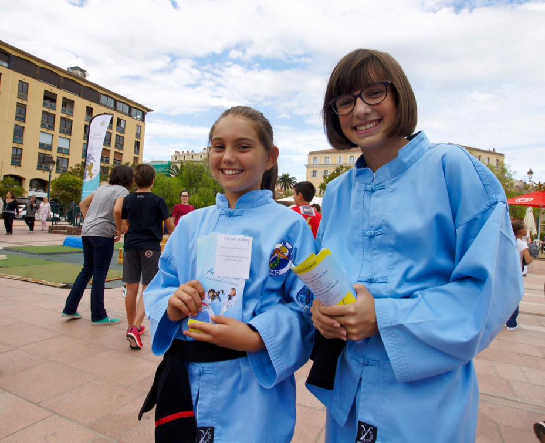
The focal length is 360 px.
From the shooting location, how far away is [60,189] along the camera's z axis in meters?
25.8

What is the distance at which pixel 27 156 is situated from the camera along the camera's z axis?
41719 millimetres

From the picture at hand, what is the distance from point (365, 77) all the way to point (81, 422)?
8.34ft

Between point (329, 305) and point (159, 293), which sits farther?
point (159, 293)

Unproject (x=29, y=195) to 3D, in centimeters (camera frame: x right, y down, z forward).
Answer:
(-2807, -298, 4212)

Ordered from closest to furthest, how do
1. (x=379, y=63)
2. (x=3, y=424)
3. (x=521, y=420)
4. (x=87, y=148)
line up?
(x=379, y=63) < (x=3, y=424) < (x=521, y=420) < (x=87, y=148)

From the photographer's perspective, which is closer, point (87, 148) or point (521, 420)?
point (521, 420)

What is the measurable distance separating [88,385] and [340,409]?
241 centimetres

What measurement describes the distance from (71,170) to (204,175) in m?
13.6

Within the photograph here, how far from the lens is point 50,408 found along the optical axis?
2.42m

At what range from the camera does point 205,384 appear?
1.26 metres

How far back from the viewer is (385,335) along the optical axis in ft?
3.14

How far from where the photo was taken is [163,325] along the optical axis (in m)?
1.35

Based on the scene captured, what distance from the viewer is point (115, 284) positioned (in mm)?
6895

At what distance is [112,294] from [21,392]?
352 cm

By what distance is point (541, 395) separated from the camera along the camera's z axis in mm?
3195

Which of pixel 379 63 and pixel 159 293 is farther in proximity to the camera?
pixel 159 293

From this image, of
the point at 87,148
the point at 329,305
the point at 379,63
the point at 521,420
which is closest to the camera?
the point at 329,305

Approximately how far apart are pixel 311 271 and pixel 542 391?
11.9 feet

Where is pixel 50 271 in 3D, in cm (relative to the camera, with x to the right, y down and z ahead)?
(-447, 102, 735)

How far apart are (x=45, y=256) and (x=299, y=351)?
10.2m

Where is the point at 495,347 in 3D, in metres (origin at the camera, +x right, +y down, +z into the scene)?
(2.85, 1.60, 4.66)

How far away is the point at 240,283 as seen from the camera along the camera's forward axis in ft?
4.08
